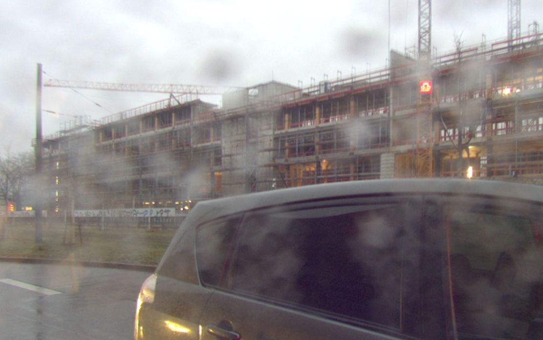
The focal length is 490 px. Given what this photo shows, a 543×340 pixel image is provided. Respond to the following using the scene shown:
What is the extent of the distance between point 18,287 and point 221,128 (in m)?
69.1

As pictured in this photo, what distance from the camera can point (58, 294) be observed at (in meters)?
9.05

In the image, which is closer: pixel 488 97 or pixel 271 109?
pixel 488 97

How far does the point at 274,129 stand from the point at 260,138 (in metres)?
2.91

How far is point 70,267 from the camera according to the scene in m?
13.5

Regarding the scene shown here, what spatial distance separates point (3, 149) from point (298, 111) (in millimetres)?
39647

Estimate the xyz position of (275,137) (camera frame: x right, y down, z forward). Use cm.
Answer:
(67, -418, 6520)

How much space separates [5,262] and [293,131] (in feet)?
165

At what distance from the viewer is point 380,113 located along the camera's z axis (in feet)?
214

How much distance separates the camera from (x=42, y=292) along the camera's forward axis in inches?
373

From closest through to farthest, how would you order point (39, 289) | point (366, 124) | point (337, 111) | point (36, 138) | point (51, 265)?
1. point (39, 289)
2. point (51, 265)
3. point (36, 138)
4. point (366, 124)
5. point (337, 111)

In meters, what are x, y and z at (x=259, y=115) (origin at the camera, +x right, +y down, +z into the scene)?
(-1.40, -7.18, 68.09)

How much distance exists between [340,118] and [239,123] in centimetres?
1862

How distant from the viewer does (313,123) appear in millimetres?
61542

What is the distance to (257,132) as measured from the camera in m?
69.1

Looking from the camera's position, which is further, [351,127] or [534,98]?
[351,127]

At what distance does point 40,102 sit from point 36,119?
96cm

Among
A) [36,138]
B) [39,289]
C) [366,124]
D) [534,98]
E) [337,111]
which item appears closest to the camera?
[39,289]

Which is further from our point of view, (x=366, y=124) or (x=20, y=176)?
(x=366, y=124)

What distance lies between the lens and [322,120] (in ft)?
198

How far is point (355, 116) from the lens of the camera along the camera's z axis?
187 ft

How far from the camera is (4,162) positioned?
31.3 m

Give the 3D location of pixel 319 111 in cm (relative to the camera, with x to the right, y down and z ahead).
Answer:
(608, -704, 6096)
